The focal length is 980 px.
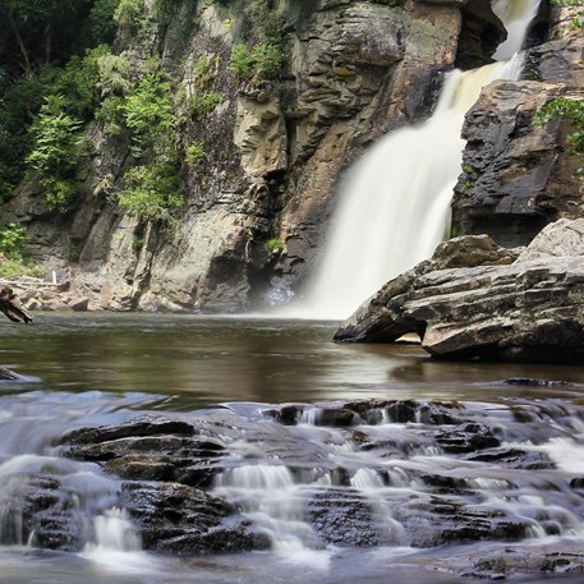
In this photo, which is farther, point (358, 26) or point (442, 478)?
point (358, 26)

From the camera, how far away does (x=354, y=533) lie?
23.9 feet

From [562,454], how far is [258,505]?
2994mm

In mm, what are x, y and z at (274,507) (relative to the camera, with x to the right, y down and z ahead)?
(-136, 1646, 7520)

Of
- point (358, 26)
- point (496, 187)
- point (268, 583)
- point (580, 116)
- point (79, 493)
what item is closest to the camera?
point (268, 583)

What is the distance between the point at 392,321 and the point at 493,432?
28.3 ft

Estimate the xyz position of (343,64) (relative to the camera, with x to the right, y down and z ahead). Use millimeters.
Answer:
(1494, -6642, 28683)

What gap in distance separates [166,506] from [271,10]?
25459 mm

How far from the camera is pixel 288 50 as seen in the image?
99.0 feet

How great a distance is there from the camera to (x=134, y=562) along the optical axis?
22.6 feet

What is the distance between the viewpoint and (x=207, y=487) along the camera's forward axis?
7771mm

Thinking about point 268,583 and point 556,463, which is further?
point 556,463

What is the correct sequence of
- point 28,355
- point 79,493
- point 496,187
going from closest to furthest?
point 79,493
point 28,355
point 496,187

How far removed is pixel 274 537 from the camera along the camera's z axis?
7235 mm

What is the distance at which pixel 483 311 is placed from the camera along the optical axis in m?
14.9

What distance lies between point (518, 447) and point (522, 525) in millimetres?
1528

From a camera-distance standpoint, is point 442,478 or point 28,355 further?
point 28,355

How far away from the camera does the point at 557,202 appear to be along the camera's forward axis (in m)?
21.2

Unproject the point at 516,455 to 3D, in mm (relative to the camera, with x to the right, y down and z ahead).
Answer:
(1977, 1438, 8617)

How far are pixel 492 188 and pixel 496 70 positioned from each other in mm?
5996

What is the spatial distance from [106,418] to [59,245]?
28.2 meters

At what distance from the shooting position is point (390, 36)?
2819 cm

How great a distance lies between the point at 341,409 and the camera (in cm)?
936
